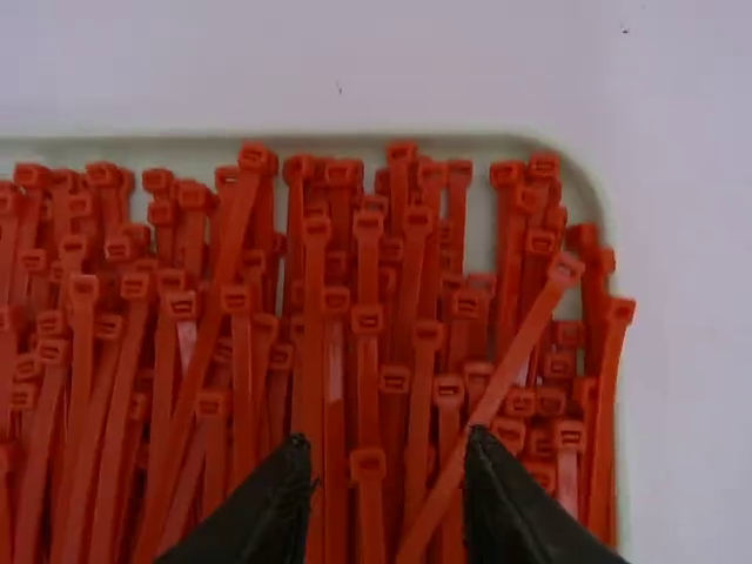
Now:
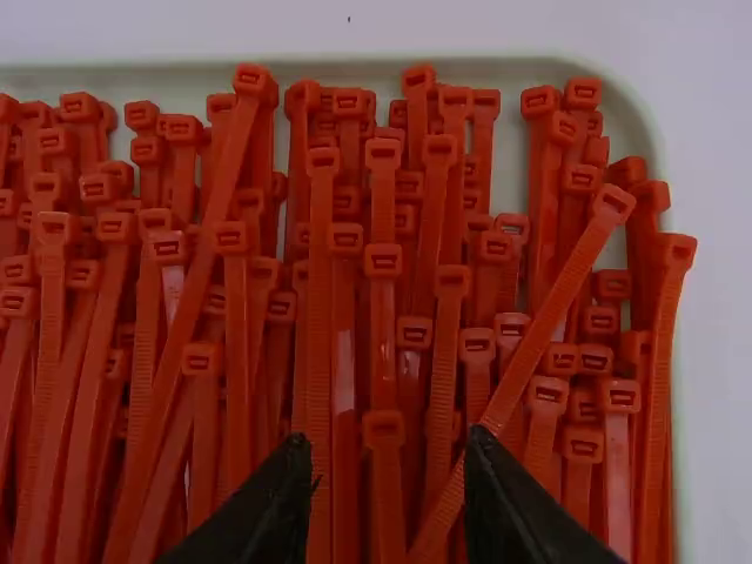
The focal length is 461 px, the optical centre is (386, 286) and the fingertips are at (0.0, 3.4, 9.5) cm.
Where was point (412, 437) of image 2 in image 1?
[393, 471]
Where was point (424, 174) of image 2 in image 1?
[404, 241]
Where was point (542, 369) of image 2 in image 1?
[503, 412]
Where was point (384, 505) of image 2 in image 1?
[369, 530]
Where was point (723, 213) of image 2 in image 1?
[666, 269]
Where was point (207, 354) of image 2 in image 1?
[217, 399]
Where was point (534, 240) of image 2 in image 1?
[500, 293]
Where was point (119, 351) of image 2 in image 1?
[140, 396]
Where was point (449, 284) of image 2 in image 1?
[425, 338]
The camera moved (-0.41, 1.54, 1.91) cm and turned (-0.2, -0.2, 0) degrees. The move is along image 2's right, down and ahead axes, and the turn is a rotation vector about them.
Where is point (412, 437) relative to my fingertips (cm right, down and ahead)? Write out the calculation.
Same point in image 1: (393, 471)
Lens distortion: small
With the camera's turn undone = (393, 471) rotated by (0.2, 0.2, 0) degrees = (395, 469)
Parallax in y = 469 − 437 = 32 px
Pixels from centre = 469 − 286 = 183 px
Depth = (focal length × move down − pixels from centre × move ahead) ÷ parallax = (461 × 1.54 − 183 × 1.91) ÷ 32 = (709.94 − 349.53) ÷ 32 = 360.41 ÷ 32 = 11.3 cm
Right of the camera = (x − centre x) × depth ÷ focal length = (412 − 386) × 11.3 ÷ 461 = 0.6 cm
Down from the camera = (y − centre y) × depth ÷ focal length = (437 − 286) × 11.3 ÷ 461 = 3.7 cm
Offset = (right, down, depth) − fingertips = (0.6, 3.7, 11.3) − (0.0, 3.4, 9.5) = (0.6, 0.3, 1.8) cm
Would closing now pinch that exact spot? maybe
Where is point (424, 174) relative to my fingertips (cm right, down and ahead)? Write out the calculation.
Same point in image 1: (404, 241)
Lens distortion: small
With the camera's turn undone = (404, 241) rotated by (0.2, 0.2, 0) degrees = (406, 239)
Parallax in y = 239 − 174 = 65 px
Pixels from centre = 239 − 286 = -47 px
Depth = (focal length × move down − pixels from centre × move ahead) ÷ parallax = (461 × 1.54 − (-47) × 1.91) ÷ 65 = (709.94 − (-89.77)) ÷ 65 = 799.71 ÷ 65 = 12.3 cm
Right of the camera = (x − centre x) × depth ÷ focal length = (424 − 386) × 12.3 ÷ 461 = 1.0 cm
Down from the camera = (y − centre y) × depth ÷ focal length = (174 − 286) × 12.3 ÷ 461 = -3.0 cm
Offset = (right, down, depth) − fingertips = (1.0, -3.0, 12.3) − (0.0, 3.4, 9.5) = (1.0, -6.4, 2.8) cm
Would closing now pinch that exact spot? no
